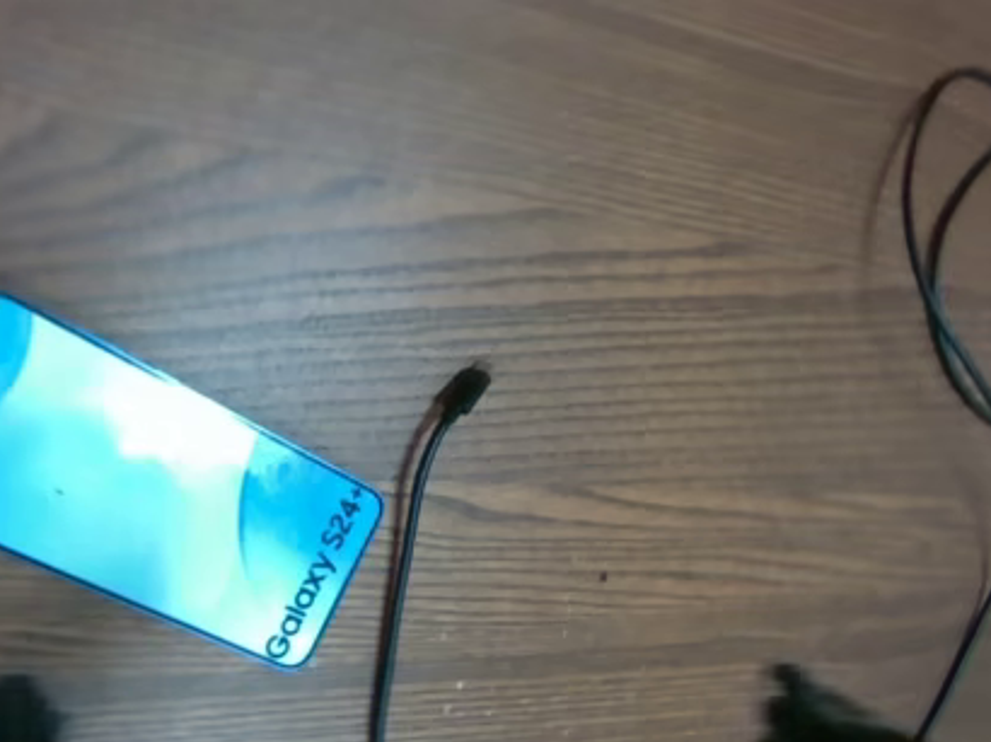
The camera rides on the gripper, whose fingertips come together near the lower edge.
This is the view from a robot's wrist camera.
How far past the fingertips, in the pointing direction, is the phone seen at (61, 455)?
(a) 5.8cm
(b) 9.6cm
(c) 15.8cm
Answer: (c)
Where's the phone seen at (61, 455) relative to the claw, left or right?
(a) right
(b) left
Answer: (b)
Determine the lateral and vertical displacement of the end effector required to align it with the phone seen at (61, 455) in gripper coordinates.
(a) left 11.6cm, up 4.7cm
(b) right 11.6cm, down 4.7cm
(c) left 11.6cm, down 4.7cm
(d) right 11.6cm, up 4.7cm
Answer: (c)
